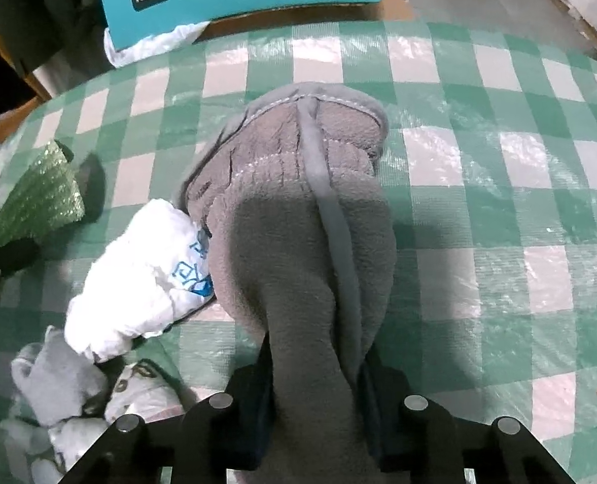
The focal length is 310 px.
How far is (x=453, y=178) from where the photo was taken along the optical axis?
0.485 ft

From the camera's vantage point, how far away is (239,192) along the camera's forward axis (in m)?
0.109

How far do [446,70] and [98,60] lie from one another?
687mm

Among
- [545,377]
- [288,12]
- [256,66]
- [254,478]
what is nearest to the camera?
[254,478]

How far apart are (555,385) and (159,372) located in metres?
0.206

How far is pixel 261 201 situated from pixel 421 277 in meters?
0.083

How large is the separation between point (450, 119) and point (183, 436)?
188mm

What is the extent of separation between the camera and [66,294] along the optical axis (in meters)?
0.160

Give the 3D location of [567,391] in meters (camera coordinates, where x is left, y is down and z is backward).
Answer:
(-0.138, 0.074, -0.101)

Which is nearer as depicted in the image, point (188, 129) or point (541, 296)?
point (541, 296)

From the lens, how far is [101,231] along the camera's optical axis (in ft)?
0.560

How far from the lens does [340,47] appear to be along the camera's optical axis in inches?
6.65

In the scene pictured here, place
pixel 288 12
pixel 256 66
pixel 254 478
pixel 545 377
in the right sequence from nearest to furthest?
pixel 254 478 < pixel 545 377 < pixel 256 66 < pixel 288 12

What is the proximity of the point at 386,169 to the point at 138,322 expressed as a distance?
13.9cm

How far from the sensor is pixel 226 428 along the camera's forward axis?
69 mm

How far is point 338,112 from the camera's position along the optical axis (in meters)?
0.115

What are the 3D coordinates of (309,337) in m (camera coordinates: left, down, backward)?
(-0.003, 0.028, -0.089)

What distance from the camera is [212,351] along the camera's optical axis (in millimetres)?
142

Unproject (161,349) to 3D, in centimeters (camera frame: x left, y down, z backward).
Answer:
(7.2, 5.5, -14.5)

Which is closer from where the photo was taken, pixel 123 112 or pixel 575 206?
pixel 575 206

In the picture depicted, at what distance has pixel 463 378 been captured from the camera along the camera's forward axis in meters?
0.119

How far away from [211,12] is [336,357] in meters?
0.391

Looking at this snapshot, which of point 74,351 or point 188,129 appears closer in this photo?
point 74,351
